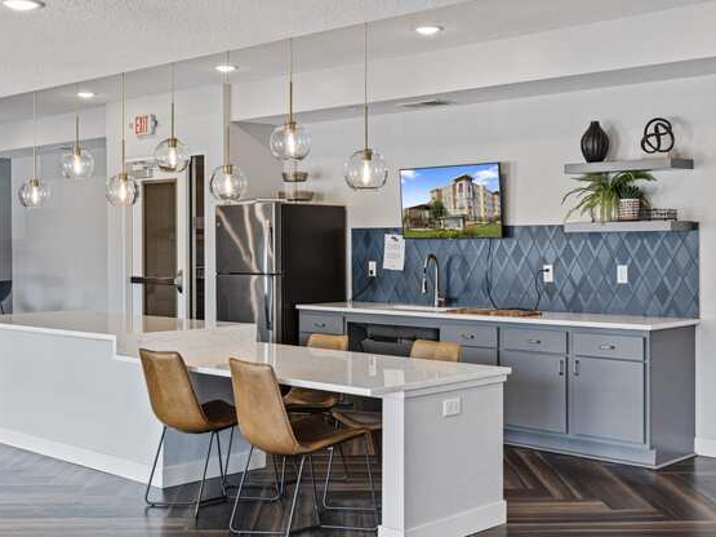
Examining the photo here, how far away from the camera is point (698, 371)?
6228 millimetres

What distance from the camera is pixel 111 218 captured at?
376 inches

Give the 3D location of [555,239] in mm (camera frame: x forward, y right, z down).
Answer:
(6921, 1372, -202)

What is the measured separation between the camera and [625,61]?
5.90m

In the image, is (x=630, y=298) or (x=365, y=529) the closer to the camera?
(x=365, y=529)

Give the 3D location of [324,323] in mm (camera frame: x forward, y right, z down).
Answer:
(7712, -260, 424)

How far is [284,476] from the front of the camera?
5501mm

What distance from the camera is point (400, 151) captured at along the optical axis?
25.9 feet

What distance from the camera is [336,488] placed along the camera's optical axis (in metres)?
5.39

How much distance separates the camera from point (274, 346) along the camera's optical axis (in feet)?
18.9

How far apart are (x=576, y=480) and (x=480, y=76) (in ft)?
8.85

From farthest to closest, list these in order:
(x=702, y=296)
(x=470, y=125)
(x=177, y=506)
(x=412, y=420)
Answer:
(x=470, y=125) > (x=702, y=296) > (x=177, y=506) > (x=412, y=420)

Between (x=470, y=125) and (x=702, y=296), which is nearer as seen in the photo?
(x=702, y=296)

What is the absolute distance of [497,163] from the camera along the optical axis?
716 centimetres

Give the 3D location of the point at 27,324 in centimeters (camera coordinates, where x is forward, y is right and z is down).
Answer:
(646, -214, 36)

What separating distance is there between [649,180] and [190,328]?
303 cm

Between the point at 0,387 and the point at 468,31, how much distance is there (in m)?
3.95

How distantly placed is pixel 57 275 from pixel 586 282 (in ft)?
22.6

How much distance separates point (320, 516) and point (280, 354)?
0.94m

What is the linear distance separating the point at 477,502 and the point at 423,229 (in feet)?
11.1

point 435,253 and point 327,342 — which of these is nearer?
point 327,342

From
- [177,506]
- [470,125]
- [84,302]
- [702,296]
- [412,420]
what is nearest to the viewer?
[412,420]

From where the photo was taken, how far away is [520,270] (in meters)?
7.12
